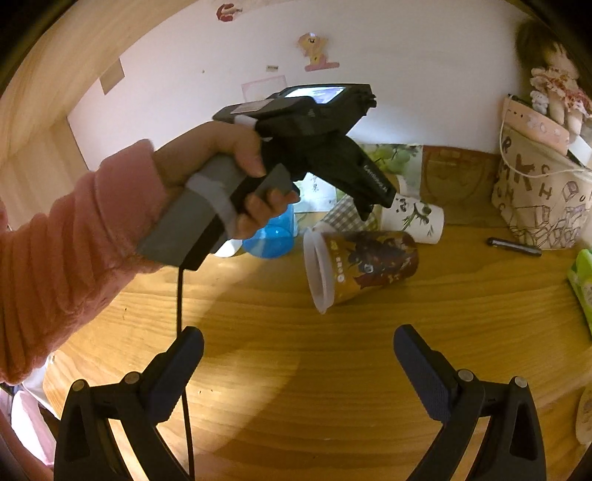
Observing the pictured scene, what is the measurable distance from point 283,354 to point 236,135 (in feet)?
0.663

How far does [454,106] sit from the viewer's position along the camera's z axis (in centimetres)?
23.0

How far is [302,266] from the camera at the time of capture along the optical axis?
0.306 metres

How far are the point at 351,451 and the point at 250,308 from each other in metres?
0.198

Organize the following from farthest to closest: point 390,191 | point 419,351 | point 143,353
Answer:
point 143,353, point 390,191, point 419,351

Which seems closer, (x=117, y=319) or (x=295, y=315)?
(x=295, y=315)

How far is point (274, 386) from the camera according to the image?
7.87 inches

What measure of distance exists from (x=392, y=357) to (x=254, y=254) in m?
0.228

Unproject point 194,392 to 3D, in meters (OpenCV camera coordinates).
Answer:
(-0.117, 0.145, 0.205)

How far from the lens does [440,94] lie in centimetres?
22.5

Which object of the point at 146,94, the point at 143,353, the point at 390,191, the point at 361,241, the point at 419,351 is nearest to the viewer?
the point at 419,351

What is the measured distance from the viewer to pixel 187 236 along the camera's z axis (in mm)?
114

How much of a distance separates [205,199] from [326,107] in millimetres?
97

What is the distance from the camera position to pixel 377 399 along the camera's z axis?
170mm

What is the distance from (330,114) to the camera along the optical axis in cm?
12.7

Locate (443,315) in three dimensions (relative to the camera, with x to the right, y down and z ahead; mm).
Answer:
(157, 59, 210)

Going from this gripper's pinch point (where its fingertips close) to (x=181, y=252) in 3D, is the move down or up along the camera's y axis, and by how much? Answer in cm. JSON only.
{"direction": "up", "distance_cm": 4.1}

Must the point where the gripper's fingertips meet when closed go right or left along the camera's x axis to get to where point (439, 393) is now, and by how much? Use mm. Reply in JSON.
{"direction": "right", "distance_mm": 50}

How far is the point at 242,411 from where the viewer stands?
0.185 metres

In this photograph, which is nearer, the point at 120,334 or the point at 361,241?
the point at 361,241

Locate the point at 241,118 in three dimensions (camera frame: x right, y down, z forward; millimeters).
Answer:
(-38, -93, 124)

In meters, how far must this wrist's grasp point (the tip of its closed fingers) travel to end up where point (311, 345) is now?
0.109

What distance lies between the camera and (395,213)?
0.257 m

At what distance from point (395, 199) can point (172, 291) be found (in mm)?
354

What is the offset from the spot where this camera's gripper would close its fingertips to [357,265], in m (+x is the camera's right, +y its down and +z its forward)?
(0.052, -0.033, 0.075)

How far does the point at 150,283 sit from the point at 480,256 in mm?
537

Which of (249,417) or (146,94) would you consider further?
(146,94)
